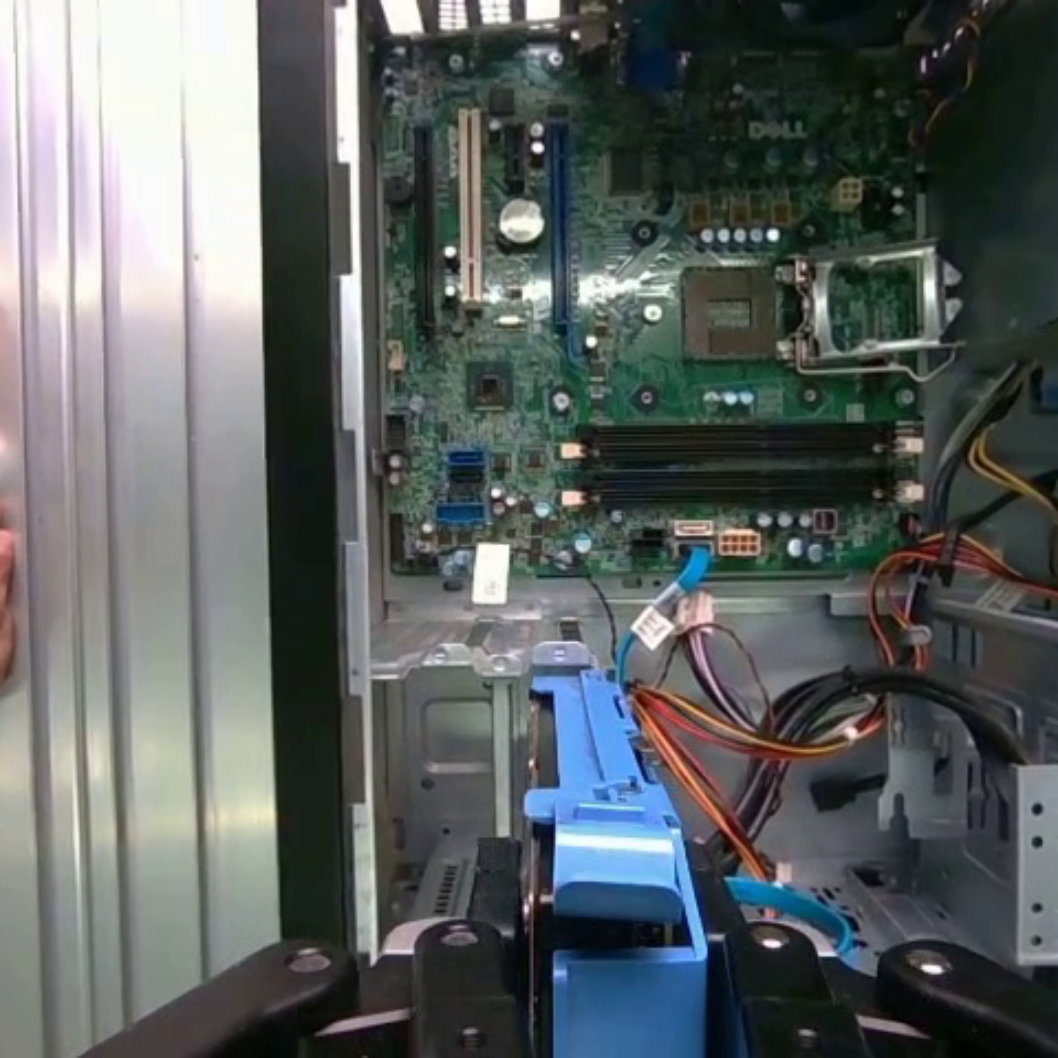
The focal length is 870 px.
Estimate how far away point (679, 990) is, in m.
0.113
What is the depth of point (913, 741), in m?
0.359
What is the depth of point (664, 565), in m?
0.400
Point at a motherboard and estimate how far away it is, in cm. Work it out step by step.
Position in the image: (600, 408)
Edge pixels: (650, 76), (650, 569)
Apparent span = 569 - 76 = 493 px
Physical span: about 22.4 cm
Distance from the camera = focal length * physical span / apparent span = 870 * 22.4 / 493 = 39.5 cm
